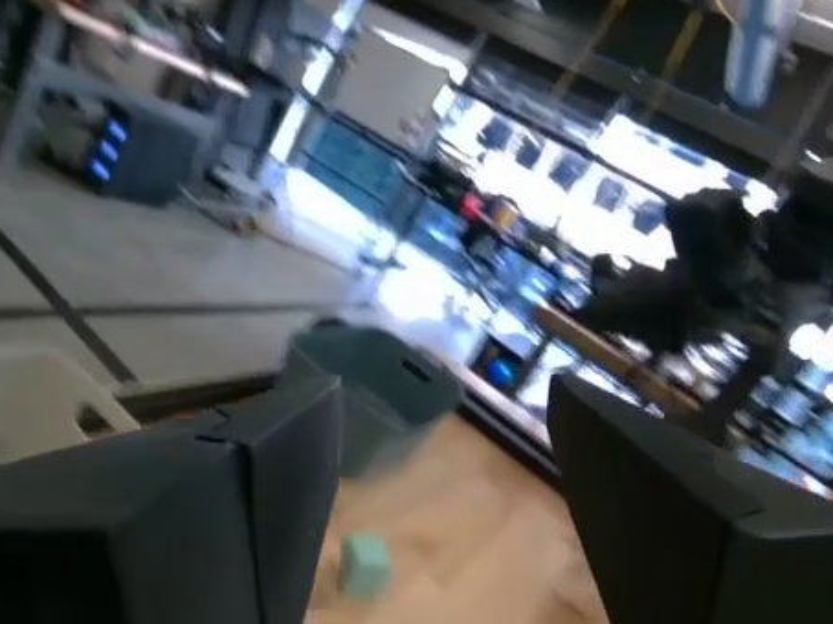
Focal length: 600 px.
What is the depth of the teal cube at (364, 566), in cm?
43.2
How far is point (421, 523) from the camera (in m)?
0.546
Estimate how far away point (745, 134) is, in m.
3.776
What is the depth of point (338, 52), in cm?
469.2
